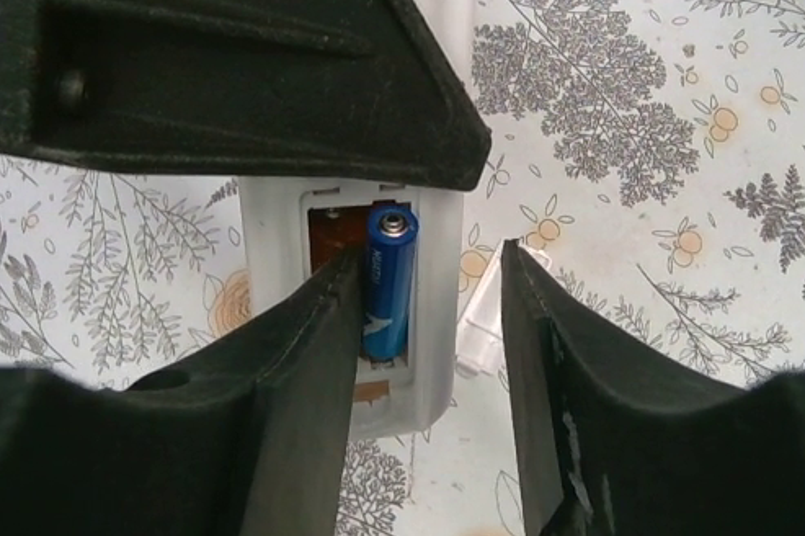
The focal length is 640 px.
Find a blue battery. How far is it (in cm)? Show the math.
Pixel: (392, 223)
Endpoints: (367, 282), (412, 284)
Apparent size = sqrt((412 - 367)**2 + (284 - 282)**2) = 45 px
True size ~ 1.0 cm
Distance = focal length * true size / apparent size = 640 * 1.0 / 45 = 14.2 cm
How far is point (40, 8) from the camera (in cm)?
7.9
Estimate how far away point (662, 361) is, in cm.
8.3
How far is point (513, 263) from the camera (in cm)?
13.3
